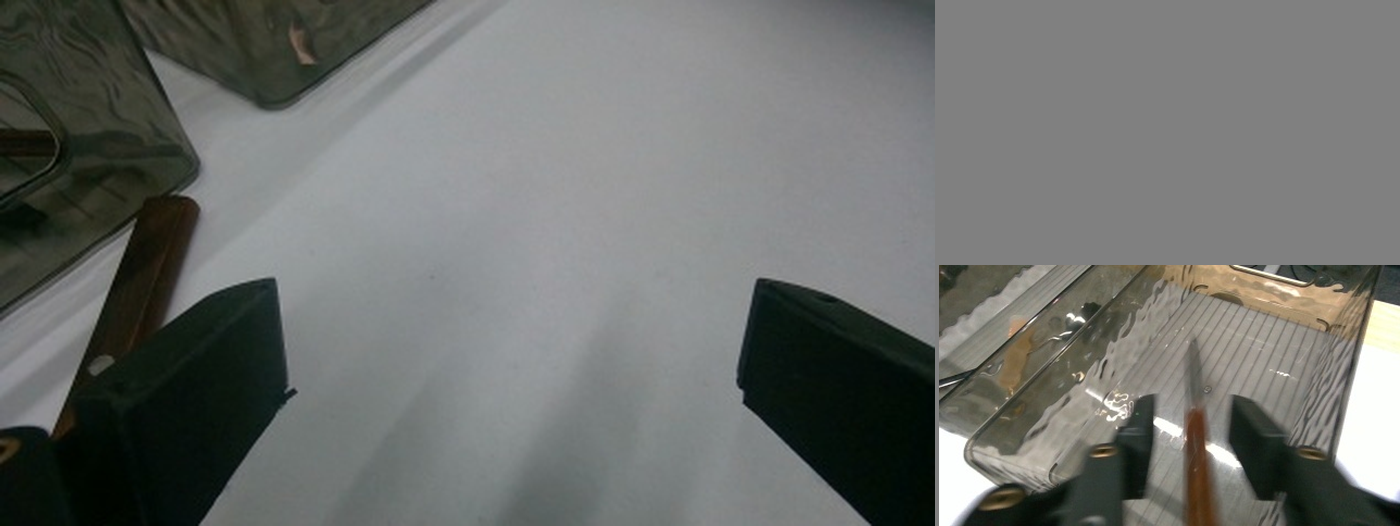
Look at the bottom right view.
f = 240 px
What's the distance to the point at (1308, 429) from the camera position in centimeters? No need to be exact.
15 cm
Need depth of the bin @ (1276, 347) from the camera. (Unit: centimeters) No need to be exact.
22 cm
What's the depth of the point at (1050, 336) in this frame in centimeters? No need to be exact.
17 cm
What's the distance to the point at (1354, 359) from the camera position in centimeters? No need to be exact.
13 cm
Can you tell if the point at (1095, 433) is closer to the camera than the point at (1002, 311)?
Yes
